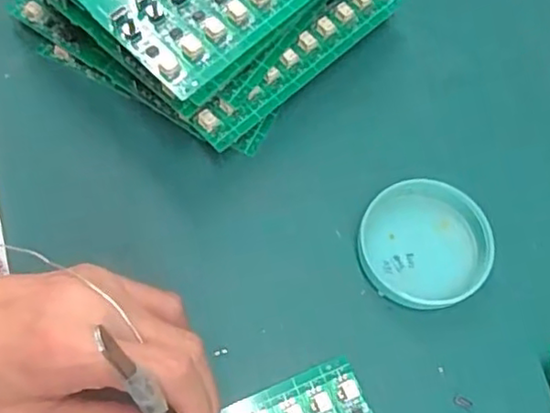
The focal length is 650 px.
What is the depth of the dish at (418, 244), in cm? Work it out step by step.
Opposite edges: (357, 246), (495, 247)
Actual size ≈ 6.9 cm
Apparent size = √((495 − 357)² + (247 − 246)²) = 138 px
Depth = focal length × actual size / apparent size = 650 × 6.9 / 138 = 32.5 cm
